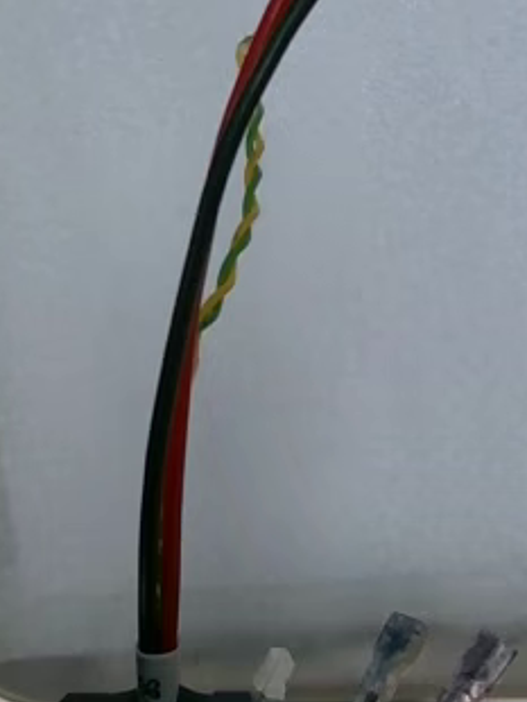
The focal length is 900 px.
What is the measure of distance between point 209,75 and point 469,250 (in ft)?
0.217

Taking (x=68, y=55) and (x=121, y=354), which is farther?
(x=121, y=354)

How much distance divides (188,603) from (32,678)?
0.044 metres

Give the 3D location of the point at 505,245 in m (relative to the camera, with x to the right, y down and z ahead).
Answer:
(0.050, -0.022, 0.191)

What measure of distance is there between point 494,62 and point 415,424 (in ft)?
0.260

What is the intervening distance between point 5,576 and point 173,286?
0.299 ft

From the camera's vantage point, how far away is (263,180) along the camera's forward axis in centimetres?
19.3

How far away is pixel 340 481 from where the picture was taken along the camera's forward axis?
0.213 metres

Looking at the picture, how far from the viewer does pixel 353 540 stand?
0.216 metres

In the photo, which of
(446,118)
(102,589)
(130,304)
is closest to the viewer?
(446,118)

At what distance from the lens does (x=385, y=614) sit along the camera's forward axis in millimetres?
219

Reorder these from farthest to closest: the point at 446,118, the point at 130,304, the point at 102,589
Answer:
the point at 102,589
the point at 130,304
the point at 446,118

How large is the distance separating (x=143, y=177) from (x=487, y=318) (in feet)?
0.263

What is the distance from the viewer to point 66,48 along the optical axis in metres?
0.188

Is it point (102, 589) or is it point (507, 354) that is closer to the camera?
point (507, 354)

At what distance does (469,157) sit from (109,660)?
0.491 ft

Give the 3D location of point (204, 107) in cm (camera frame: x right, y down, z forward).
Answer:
(-1.3, -5.2, 18.9)

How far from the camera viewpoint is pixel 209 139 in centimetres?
19.1

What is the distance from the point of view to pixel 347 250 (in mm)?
195

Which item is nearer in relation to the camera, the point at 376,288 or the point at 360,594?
the point at 376,288

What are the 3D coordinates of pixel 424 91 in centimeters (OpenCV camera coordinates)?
(3.3, -5.3, 18.3)

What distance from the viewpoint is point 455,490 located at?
0.209 meters

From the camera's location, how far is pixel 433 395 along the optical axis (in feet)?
0.668
